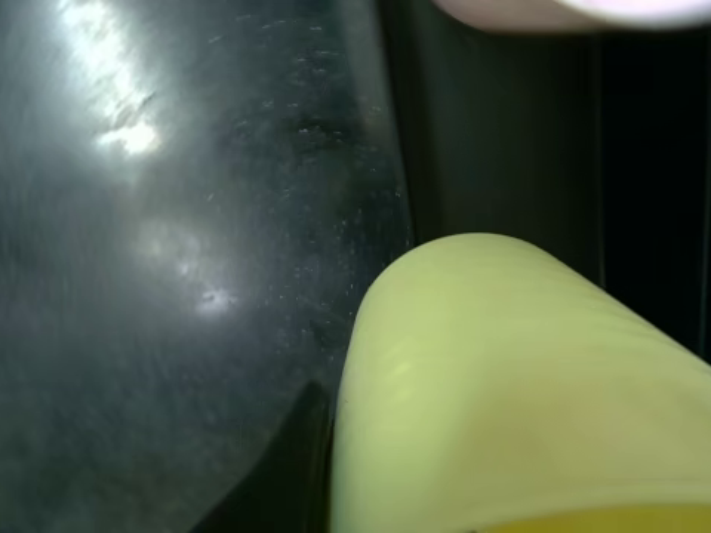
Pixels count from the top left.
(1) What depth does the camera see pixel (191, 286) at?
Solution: 18 centimeters
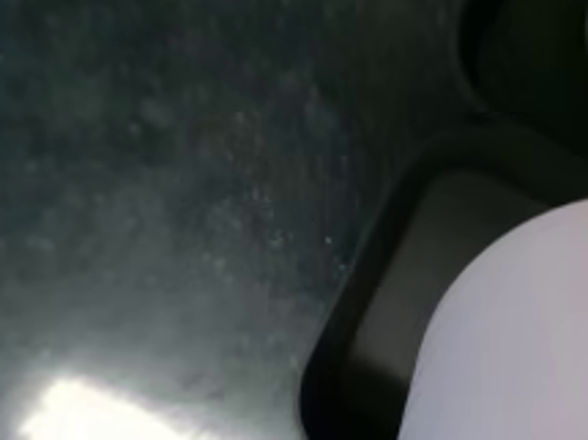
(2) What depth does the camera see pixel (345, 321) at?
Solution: 23 centimeters
